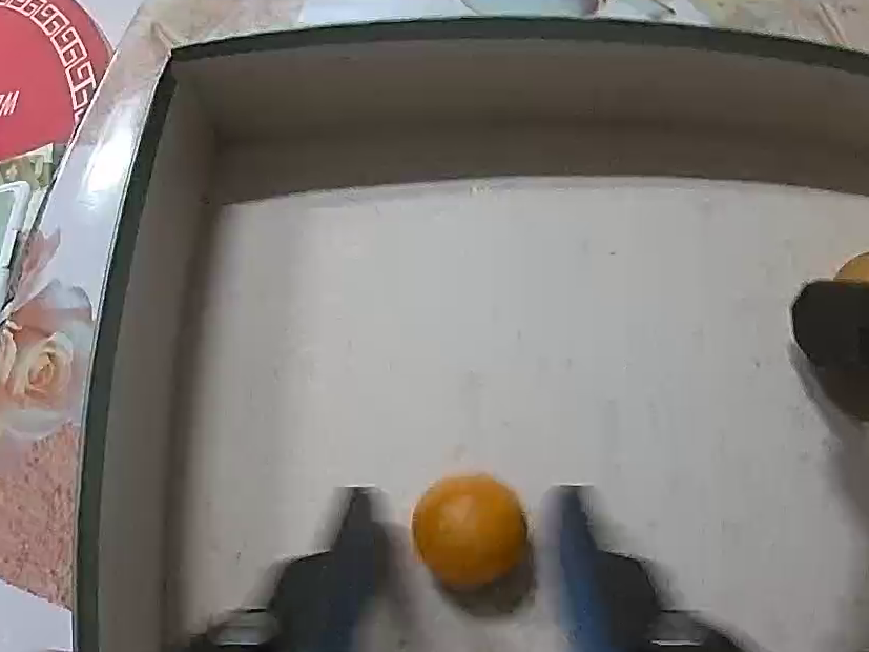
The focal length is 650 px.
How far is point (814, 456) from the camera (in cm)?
13.2
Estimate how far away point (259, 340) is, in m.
0.145
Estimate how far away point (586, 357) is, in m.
0.141
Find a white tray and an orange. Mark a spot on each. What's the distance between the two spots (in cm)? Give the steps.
White tray: at (525, 253), depth ~ 14.9 cm
Orange: at (468, 520), depth ~ 11.2 cm
Difference across the image ~ 5.3 cm
Depth difference = 14.9 - 11.2 = 3.7 cm
Straight-line distance = sqrt(difference across the image**2 + depth difference**2) = sqrt(5.3**2 + 3.7**2) = 6.5 cm
